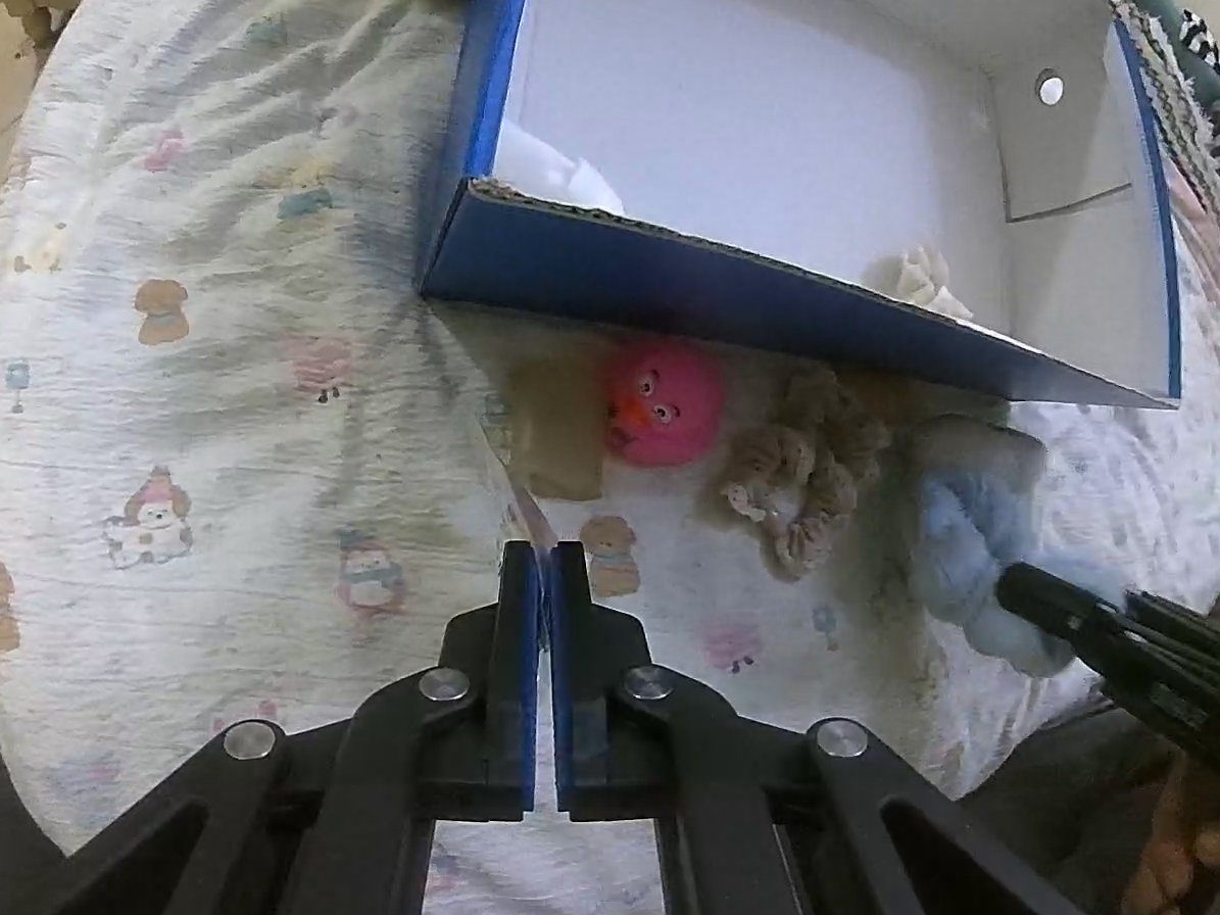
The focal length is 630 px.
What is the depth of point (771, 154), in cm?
25.7
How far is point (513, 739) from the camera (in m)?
0.071
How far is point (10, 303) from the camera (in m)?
0.165
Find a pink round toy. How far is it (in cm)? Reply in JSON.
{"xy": [663, 386], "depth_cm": 19.7}
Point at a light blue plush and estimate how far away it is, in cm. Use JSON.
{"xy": [975, 525], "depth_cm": 23.0}
